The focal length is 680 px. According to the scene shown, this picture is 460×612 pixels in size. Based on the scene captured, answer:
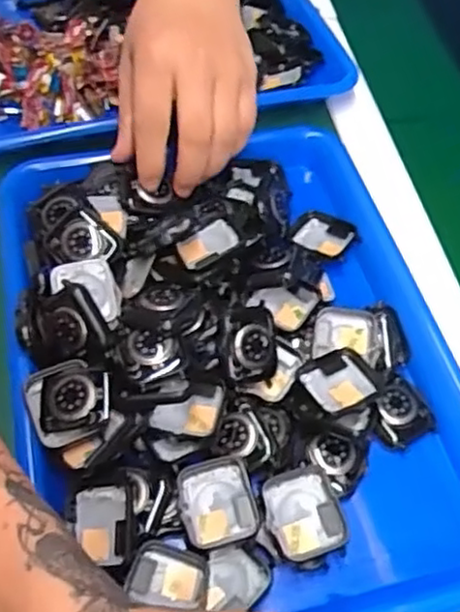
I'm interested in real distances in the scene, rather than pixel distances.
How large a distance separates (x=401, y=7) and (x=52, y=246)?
21.70 inches

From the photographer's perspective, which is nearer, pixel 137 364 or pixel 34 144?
pixel 137 364

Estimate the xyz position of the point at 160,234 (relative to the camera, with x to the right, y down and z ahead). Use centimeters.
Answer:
(-4.2, -4.3, 40.5)

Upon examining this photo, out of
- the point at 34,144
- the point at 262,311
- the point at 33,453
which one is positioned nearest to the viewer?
the point at 33,453

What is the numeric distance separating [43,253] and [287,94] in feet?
0.800

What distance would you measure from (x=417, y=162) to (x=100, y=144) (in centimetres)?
52.1

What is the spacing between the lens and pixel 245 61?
414mm

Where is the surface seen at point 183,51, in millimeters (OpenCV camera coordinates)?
(-28, -150, 395)

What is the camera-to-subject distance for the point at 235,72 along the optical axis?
0.412m

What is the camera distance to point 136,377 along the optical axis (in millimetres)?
365

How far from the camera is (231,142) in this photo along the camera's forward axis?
429mm

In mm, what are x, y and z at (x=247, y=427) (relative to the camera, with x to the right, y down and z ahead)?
(9, 66, 378)

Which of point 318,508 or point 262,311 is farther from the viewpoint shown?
point 262,311

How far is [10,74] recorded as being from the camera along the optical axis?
51.9 centimetres

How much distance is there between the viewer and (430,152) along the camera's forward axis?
85.8cm

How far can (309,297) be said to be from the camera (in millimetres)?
419

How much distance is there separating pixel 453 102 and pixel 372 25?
0.141 metres

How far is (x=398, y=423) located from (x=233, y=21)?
0.850ft

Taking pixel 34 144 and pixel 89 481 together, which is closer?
pixel 89 481

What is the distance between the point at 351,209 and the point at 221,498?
0.766 feet

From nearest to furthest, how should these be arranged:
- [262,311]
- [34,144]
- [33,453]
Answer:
[33,453]
[262,311]
[34,144]

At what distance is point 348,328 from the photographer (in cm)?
40.8

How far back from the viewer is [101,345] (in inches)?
14.86
